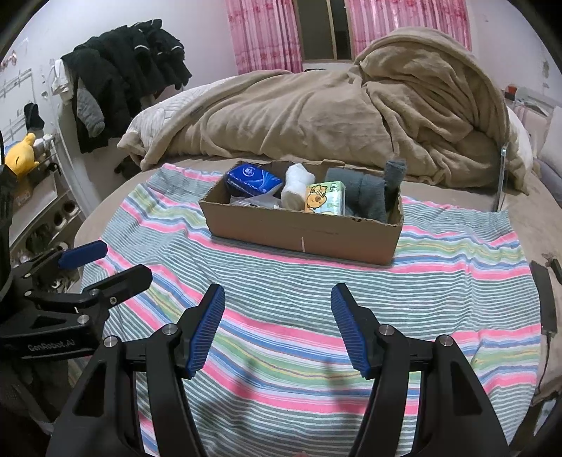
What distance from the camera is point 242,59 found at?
2268 millimetres

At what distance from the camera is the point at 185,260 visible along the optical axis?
10.89 inches

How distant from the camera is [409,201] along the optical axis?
1.072 ft

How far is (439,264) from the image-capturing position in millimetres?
210

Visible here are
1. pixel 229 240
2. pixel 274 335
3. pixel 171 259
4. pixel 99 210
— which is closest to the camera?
pixel 274 335

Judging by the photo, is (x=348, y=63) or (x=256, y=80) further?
(x=348, y=63)

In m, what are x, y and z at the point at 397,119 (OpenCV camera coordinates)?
(0.271, -0.253, 0.391)

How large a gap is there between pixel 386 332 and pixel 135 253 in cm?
39.2

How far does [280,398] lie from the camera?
15.0cm

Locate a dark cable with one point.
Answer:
(544, 306)

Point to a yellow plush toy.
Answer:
(21, 154)

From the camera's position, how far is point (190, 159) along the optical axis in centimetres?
64.9

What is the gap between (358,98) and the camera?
0.427 m

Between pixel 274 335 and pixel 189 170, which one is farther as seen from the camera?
pixel 189 170

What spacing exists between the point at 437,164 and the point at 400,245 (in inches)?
11.97

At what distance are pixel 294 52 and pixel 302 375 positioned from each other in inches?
118.98

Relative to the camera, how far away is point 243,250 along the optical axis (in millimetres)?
291

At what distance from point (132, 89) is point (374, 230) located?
1678 millimetres

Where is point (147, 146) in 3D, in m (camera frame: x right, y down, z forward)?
(-0.453, -0.295, 0.613)
